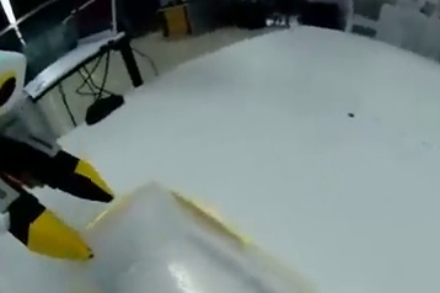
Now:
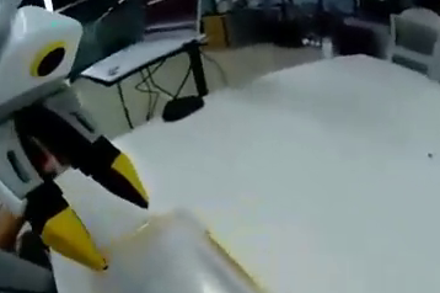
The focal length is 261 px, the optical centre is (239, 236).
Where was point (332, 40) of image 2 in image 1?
[297, 18]
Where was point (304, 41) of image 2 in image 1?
[268, 21]
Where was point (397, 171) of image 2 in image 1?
[302, 138]
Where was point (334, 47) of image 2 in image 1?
[299, 24]
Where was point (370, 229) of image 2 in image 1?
[250, 208]
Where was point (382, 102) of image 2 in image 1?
[309, 69]
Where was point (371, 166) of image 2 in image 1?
[270, 137]
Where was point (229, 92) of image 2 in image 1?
[156, 83]
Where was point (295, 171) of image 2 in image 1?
[184, 156]
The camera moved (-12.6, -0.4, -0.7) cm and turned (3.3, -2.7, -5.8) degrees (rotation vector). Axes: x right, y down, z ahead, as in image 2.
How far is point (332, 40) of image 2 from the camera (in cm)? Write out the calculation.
Same point in image 1: (297, 18)
Lens distortion: too large to triangulate
Depth by eye ~ 324.3 cm
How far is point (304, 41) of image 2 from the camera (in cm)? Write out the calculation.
Same point in image 1: (268, 21)
Lens distortion: too large to triangulate
Depth by eye ~ 360.5 cm
